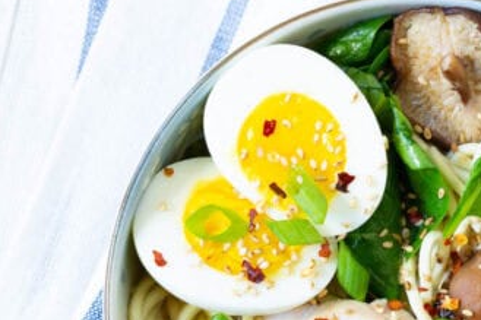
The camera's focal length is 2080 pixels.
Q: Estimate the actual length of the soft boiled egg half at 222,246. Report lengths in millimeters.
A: 55
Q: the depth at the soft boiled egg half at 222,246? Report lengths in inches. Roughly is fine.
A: 23
